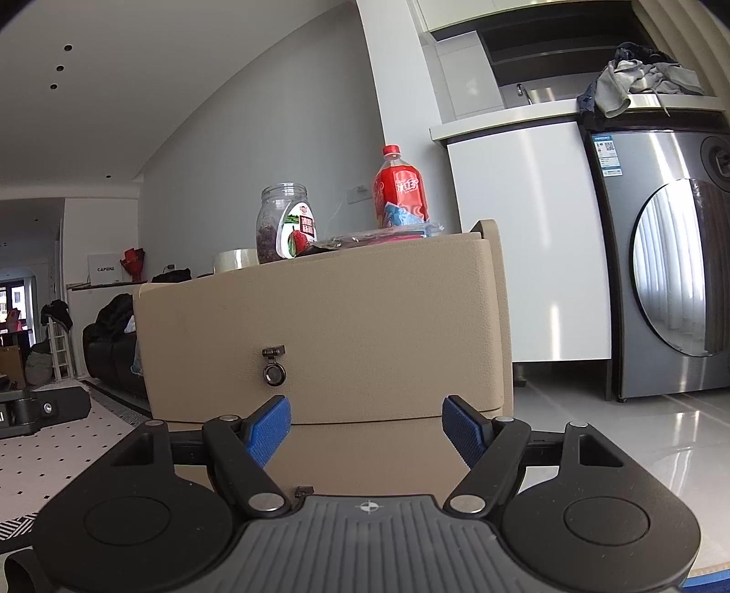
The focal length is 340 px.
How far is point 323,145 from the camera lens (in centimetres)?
193.6

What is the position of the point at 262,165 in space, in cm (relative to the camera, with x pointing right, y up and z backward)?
(-76.6, 117.3, -223.3)

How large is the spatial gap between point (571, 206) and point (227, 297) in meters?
0.956

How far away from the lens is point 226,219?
2530 millimetres

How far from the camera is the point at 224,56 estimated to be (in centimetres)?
191.4

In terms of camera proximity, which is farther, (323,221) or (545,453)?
(323,221)

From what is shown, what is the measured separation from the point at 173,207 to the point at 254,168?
1.407m

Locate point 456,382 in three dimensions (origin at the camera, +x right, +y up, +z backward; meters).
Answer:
(0.080, -0.051, -0.292)

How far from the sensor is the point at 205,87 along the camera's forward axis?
2254 mm

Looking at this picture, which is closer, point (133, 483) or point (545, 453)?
point (133, 483)

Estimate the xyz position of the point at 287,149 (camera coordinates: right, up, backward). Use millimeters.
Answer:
(-541, 1208, -2085)

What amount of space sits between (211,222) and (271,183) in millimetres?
816

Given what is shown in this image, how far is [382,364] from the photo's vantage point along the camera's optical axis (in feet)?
0.989

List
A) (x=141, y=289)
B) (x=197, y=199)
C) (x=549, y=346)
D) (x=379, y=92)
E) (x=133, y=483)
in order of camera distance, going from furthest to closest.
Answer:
(x=197, y=199) > (x=379, y=92) > (x=549, y=346) > (x=141, y=289) > (x=133, y=483)

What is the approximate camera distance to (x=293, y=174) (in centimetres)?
209.4

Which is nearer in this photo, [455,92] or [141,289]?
[141,289]

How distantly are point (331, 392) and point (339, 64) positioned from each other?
2300 mm

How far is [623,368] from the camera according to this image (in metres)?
0.767

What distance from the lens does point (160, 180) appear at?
317.8cm

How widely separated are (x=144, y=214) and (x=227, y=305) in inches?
173.83

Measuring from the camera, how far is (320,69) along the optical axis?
183.4 centimetres

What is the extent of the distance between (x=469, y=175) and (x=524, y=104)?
0.719 metres

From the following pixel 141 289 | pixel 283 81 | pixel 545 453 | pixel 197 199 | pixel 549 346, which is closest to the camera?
pixel 545 453
